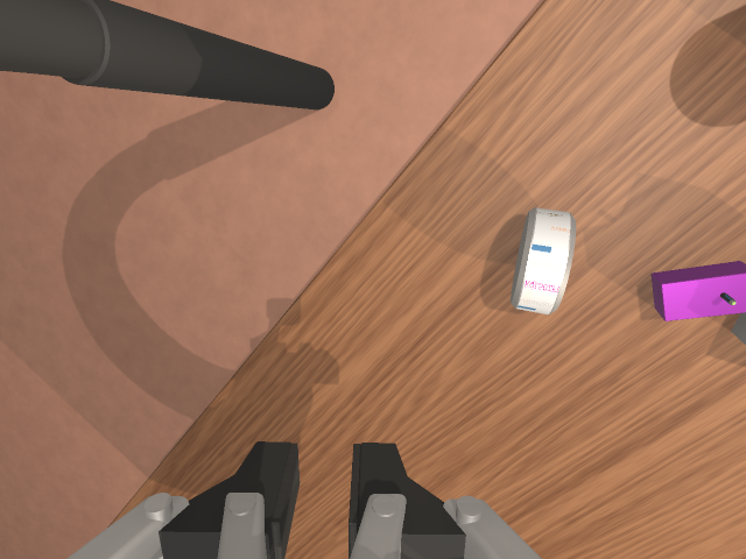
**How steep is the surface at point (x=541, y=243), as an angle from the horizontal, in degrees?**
32°.

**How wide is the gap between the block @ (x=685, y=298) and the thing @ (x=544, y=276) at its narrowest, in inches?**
3.0 inches.

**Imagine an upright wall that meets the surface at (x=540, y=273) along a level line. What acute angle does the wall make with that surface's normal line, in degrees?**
2°.

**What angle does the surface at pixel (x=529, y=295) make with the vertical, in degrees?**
64°.

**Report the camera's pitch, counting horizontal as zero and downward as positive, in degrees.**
66°.

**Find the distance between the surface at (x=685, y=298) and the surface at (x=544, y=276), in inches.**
5.0 inches.

